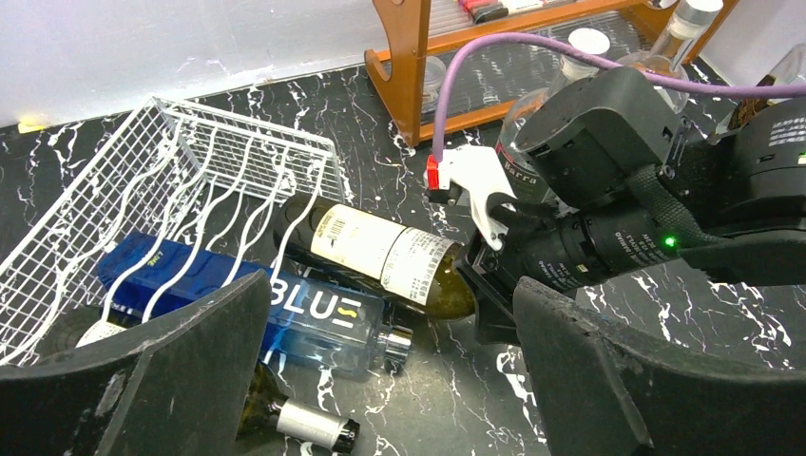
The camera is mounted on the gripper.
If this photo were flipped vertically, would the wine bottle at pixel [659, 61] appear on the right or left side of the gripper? right
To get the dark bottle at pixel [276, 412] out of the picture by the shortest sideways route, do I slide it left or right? left
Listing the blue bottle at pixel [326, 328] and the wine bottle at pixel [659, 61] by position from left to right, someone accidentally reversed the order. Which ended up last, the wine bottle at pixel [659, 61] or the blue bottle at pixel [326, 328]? the blue bottle
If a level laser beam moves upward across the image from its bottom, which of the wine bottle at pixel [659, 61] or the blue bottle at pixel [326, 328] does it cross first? the blue bottle
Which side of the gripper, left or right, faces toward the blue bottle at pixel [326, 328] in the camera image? left
